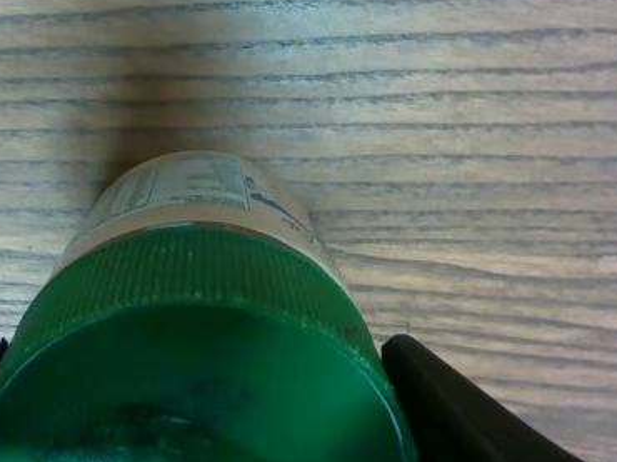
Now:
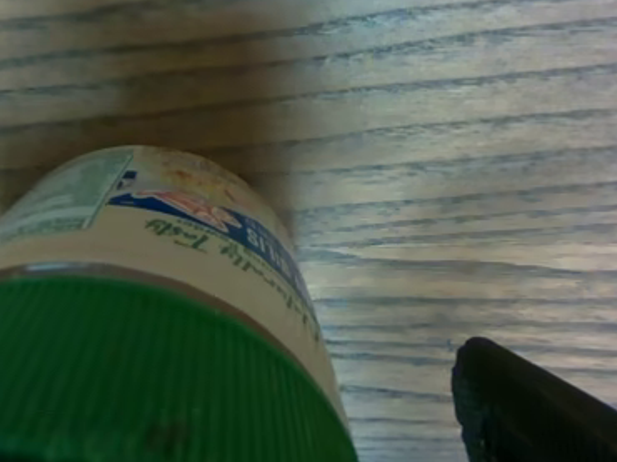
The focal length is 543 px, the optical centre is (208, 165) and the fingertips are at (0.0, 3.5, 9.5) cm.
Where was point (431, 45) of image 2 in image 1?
[411, 98]
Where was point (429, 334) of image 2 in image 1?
[393, 317]
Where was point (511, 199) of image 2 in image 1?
[460, 216]
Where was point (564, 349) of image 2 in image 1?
[491, 335]
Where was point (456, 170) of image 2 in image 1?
[423, 191]
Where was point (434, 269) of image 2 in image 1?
[401, 266]
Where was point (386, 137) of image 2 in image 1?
[374, 162]
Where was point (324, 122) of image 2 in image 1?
[330, 147]
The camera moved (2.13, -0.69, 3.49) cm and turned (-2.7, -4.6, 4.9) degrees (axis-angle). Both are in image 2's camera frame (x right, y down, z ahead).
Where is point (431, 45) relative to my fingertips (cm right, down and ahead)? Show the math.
Match in image 1: (411, 98)
Lens distortion: small
With the camera's turn undone = (411, 98) rotated by (2.7, 4.6, -4.9) degrees = (456, 49)
Shift in x = 456 − 431 = 25 px
Pixels from centre = 456 − 208 = 248 px
Depth = (focal length × move right − pixels from centre × move ahead) ÷ shift = (543 × 2.13 − 248 × 3.49) ÷ 25 = (1156.59 − 865.52) ÷ 25 = 291.07 ÷ 25 = 11.6 cm
Right of the camera = (x − centre x) × depth ÷ focal length = (431 − 208) × 11.6 ÷ 543 = 4.8 cm
Down from the camera = (y − centre y) × depth ÷ focal length = (45 − 165) × 11.6 ÷ 543 = -2.6 cm
Offset = (right, down, depth) − fingertips = (4.8, -2.6, 11.6) − (0.0, 3.5, 9.5) = (4.8, -6.1, 2.1) cm
Between the fingers? no
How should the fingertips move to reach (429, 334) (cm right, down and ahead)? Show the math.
Match in image 1: (393, 317)
Lens distortion: small
With the camera's turn undone = (393, 317) rotated by (2.7, 4.6, -4.9) degrees = (452, 276)
Shift in y = 276 − 334 = -58 px
Pixels from centre = 276 − 165 = 111 px
Depth = (focal length × move down − pixels from centre × move ahead) ÷ shift = (543 × (-0.69) − 111 × 3.49) ÷ (-58) = (-374.67 − 387.39) ÷ (-58) = -762.06 ÷ (-58) = 13.1 cm
Right of the camera = (x − centre x) × depth ÷ focal length = (429 − 208) × 13.1 ÷ 543 = 5.3 cm
Down from the camera = (y − centre y) × depth ÷ focal length = (334 − 165) × 13.1 ÷ 543 = 4.1 cm
Offset = (right, down, depth) − fingertips = (5.3, 4.1, 13.1) − (0.0, 3.5, 9.5) = (5.3, 0.6, 3.6) cm
Between the fingers? no
